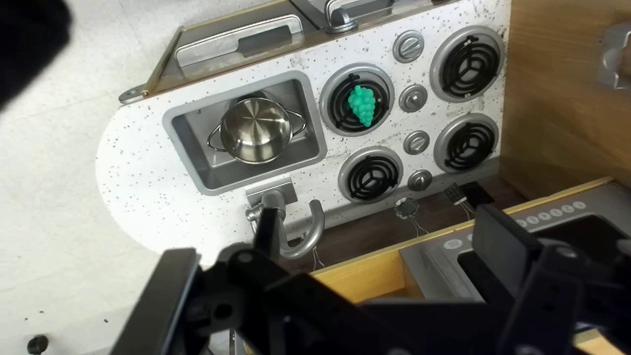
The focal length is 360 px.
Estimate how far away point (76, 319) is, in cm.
162.7
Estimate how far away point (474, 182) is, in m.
0.774
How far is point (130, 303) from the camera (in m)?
1.630
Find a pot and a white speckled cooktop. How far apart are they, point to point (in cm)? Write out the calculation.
Pot: at (255, 128), depth ≈ 65.8 cm
White speckled cooktop: at (171, 217), depth ≈ 70.3 cm
Gap across the image ≈ 23.7 cm
Depth gap = 70.3 - 65.8 = 4.5 cm
Distance = √(gap across the image² + depth gap²) = √(23.7² + 4.5²) = 24.1 cm
